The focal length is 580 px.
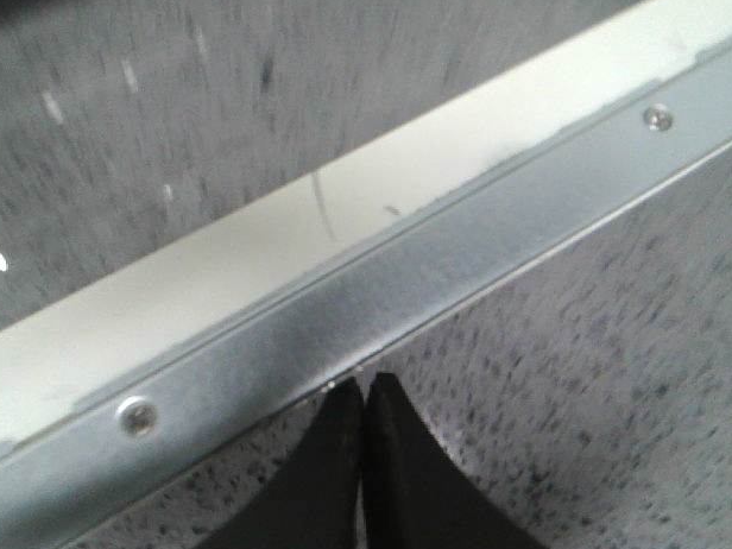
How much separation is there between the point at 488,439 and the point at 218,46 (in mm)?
135

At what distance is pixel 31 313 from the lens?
5.93 inches

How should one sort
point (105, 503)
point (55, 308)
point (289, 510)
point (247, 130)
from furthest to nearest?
point (247, 130) → point (55, 308) → point (105, 503) → point (289, 510)

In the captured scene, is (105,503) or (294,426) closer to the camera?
(105,503)

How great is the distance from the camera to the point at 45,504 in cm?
12.0

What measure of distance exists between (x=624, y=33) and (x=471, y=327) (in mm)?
101

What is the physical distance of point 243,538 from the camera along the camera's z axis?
0.209ft

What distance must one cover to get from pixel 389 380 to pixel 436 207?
0.06m

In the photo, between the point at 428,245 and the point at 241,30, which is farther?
the point at 241,30

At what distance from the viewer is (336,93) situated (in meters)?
0.17

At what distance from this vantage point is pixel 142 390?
127mm

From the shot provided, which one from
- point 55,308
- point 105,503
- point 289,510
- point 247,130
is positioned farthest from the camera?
point 247,130

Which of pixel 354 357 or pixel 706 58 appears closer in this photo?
pixel 354 357

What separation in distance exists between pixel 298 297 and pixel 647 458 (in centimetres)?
10.3

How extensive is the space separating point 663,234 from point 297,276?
0.353 feet

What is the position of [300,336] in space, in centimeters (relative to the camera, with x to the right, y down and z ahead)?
(-1.5, 1.4, 13.1)

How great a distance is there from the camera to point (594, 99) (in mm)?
164

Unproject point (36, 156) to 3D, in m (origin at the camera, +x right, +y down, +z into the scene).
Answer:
(-0.090, -0.032, 0.160)

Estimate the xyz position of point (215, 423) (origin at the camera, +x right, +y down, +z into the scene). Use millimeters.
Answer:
(-32, 31, 126)

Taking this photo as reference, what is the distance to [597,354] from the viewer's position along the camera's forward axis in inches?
6.42

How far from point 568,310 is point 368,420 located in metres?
0.09

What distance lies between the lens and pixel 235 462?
14.9 centimetres

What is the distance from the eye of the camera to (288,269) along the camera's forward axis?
0.488 feet
